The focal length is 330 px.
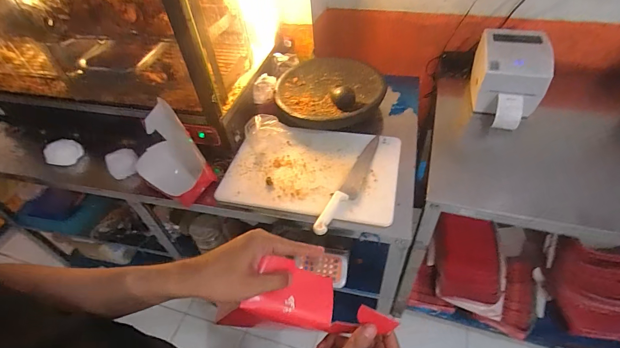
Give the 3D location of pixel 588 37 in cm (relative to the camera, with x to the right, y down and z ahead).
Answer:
(85.4, -42.0, 100.2)

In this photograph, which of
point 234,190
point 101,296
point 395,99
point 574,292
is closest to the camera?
point 101,296

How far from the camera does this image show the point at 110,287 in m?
0.356

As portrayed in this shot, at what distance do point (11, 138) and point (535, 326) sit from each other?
6.377ft

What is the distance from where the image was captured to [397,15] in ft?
3.737

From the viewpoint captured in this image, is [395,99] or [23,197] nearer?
[395,99]

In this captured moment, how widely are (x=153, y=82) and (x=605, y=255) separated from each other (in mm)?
1550

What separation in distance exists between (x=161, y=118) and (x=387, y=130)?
2.127 feet

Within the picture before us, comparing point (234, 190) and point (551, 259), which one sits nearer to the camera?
point (234, 190)

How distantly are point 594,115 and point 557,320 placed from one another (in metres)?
0.723

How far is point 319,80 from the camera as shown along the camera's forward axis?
1093 millimetres

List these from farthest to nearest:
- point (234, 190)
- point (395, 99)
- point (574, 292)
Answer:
point (574, 292)
point (395, 99)
point (234, 190)

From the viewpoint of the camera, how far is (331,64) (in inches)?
43.48

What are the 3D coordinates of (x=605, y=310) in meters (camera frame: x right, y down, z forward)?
(0.990, 0.459, 1.089)

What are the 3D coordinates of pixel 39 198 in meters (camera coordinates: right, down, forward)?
(-1.066, 0.098, 1.329)

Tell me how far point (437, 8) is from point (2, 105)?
1425 millimetres

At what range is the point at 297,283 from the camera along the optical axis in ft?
1.311

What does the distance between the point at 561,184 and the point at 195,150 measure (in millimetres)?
1209

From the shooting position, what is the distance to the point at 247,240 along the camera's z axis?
37.2cm

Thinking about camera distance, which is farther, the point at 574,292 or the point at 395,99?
the point at 574,292

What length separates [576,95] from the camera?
1.115 metres

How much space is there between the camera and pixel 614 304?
1.079 meters

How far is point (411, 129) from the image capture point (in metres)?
1.030
